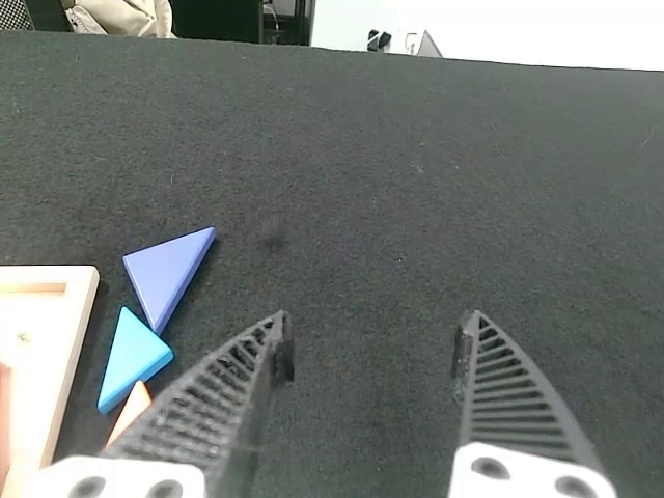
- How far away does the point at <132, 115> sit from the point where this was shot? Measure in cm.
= 30.8
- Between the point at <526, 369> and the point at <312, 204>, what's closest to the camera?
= point at <526, 369>
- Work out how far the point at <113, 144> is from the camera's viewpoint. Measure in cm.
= 28.8
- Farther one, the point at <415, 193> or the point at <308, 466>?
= point at <415, 193>
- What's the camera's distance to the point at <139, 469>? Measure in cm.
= 7.6
